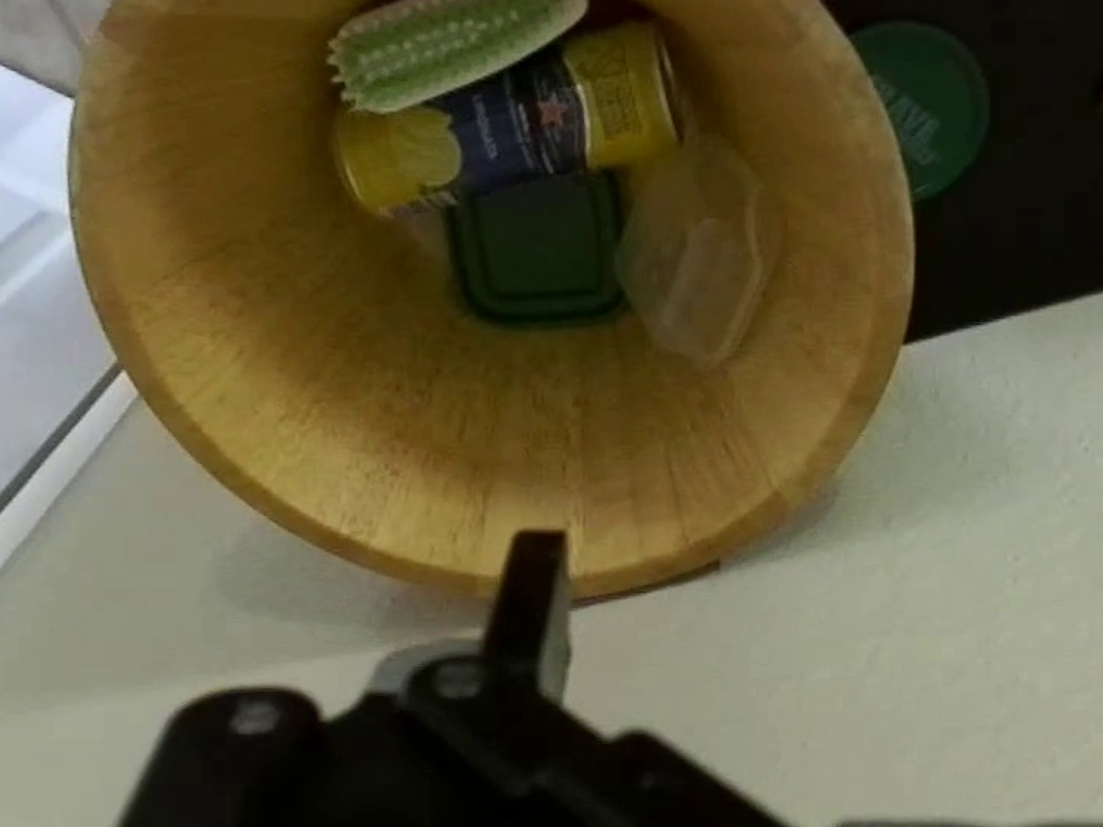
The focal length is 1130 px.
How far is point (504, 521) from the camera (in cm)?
51.8
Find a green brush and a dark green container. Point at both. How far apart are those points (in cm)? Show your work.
Green brush: at (453, 34), depth: about 44.1 cm
Dark green container: at (538, 250), depth: about 55.5 cm
Gap across the image: about 6.7 cm
Depth gap = 55.5 - 44.1 = 11.4 cm
Total distance = sqrt(gap across the image^2 + depth gap^2) = sqrt(6.7^2 + 11.4^2) = 13.2 cm
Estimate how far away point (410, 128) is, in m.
0.474
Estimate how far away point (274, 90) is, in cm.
45.8
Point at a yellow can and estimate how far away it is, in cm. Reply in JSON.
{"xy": [509, 119], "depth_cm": 46.8}
